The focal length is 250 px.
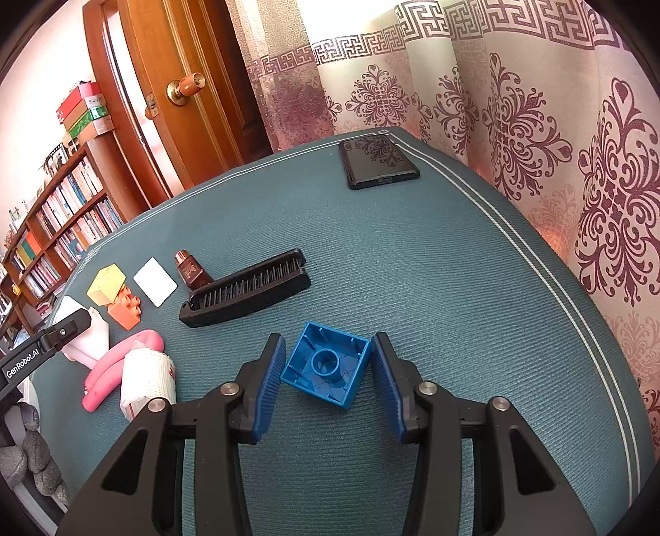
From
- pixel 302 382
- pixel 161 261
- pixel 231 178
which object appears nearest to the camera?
pixel 302 382

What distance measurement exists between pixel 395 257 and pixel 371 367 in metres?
0.080

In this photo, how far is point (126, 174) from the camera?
90.5 centimetres

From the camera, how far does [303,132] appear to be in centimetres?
51.3

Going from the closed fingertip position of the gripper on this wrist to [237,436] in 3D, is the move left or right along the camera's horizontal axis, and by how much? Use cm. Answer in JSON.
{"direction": "left", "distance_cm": 2.8}

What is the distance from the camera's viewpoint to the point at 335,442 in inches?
3.78

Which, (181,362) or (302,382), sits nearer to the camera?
(302,382)

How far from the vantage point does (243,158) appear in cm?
65.6

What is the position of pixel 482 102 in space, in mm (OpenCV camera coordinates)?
(162, -179, 177)

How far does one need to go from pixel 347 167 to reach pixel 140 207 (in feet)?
4.112

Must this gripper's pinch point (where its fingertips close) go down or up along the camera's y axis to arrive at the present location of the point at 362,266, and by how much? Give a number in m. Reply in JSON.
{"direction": "up", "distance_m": 0.043}

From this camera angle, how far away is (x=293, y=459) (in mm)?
93

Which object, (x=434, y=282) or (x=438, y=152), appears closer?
(x=434, y=282)

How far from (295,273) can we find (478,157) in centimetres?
23.5

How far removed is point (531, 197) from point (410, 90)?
0.913 ft

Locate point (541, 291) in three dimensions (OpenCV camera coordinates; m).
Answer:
(0.133, 0.010, 0.113)

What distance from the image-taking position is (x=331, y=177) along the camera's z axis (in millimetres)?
282

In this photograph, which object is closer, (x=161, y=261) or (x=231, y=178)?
(x=161, y=261)

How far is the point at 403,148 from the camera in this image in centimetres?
29.6

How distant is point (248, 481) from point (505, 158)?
0.290 metres

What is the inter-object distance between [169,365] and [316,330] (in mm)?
94

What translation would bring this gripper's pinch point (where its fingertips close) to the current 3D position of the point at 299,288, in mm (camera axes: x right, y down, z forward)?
(-17, -28, 30)

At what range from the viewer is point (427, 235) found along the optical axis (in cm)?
17.2

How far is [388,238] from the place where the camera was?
0.180 metres

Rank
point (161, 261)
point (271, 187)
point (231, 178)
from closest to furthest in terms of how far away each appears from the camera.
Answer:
point (161, 261)
point (271, 187)
point (231, 178)

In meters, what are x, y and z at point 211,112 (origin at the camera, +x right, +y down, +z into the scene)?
(-0.292, -0.421, 0.505)

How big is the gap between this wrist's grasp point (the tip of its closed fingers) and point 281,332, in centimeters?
3.2
